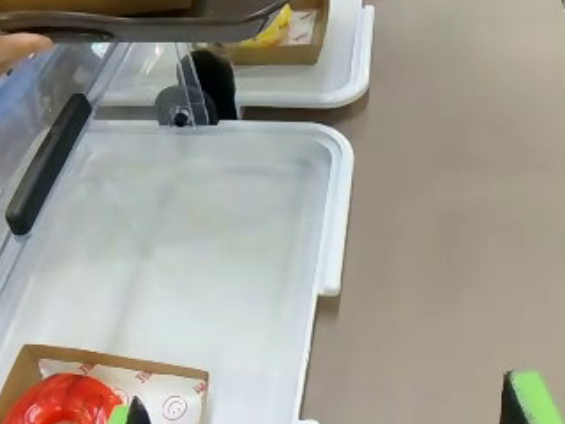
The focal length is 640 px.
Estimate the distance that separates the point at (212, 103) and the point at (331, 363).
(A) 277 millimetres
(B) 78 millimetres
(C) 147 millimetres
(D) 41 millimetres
(A)
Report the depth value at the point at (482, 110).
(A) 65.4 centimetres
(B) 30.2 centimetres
(A)
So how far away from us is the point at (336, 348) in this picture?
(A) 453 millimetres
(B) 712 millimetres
(A)
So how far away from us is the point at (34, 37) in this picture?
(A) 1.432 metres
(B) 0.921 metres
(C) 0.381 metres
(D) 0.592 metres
(C)
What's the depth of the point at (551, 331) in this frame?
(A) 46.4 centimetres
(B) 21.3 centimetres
(A)
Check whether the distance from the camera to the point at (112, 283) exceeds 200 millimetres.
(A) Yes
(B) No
(A)
